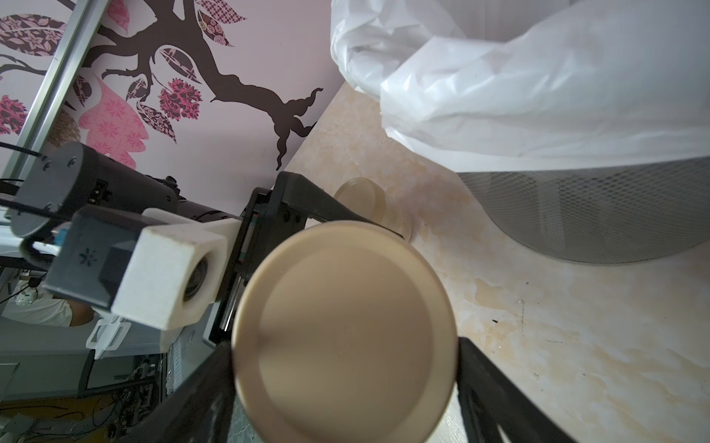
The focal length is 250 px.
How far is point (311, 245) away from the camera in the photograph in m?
0.092

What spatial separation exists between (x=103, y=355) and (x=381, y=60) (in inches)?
36.76

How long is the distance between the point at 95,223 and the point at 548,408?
0.365 m

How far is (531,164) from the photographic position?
104mm

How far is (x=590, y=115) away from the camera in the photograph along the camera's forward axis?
0.221 feet

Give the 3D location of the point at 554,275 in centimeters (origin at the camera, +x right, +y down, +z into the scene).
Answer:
(21.6, 5.4, 28.2)

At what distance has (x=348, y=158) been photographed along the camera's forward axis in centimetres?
54.4

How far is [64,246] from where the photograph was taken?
82mm

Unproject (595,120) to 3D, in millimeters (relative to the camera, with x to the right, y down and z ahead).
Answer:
(65, -26, 69)

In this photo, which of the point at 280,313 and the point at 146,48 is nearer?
the point at 280,313

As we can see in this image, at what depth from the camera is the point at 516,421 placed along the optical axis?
65mm

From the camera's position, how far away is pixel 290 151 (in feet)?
2.442

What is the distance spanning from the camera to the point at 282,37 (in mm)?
575

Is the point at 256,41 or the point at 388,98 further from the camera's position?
the point at 256,41

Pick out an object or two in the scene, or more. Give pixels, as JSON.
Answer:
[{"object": "bin", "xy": [578, 214]}]

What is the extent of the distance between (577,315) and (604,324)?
0.019 m

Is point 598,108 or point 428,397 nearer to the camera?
point 598,108

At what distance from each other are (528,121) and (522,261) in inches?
10.88
